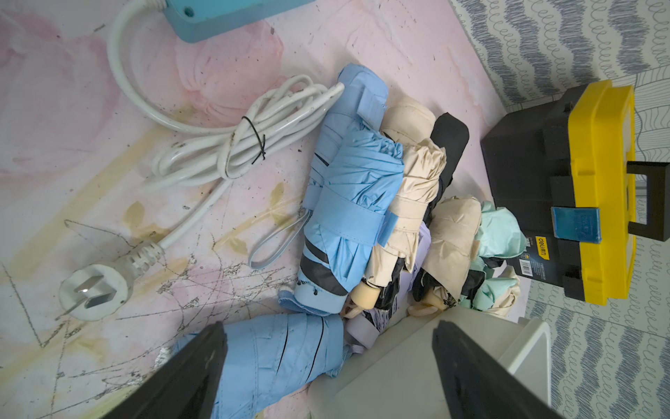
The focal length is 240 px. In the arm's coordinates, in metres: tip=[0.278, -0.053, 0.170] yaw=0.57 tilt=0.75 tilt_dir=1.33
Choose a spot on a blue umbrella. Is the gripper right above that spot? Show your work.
Blue umbrella: pixel (276, 355)
Where the gripper would land: (238, 264)
Offset right in the image ≈ 0.024 m
Offset up in the image ≈ -0.072 m
Image right, in the arm's axes = (cos(yaw), sin(yaw)) = (cos(0.57), sin(0.57)) = (0.842, 0.540)
Image up, in the arm's axes = (-sin(yaw), cos(yaw)) = (-0.540, 0.842)
Move = offset right × image right + offset up × image up = 0.024 × (0.842, 0.540) + (-0.072) × (-0.540, 0.842) = (0.059, -0.048) m
Target = tip + move = (0.278, -0.053) + (0.059, -0.048) = (0.337, -0.101) m
Distance to move = √(0.059² + (-0.048)²) = 0.076 m
Lined up (within 0.02 m)? 0.076 ≥ 0.02, so no
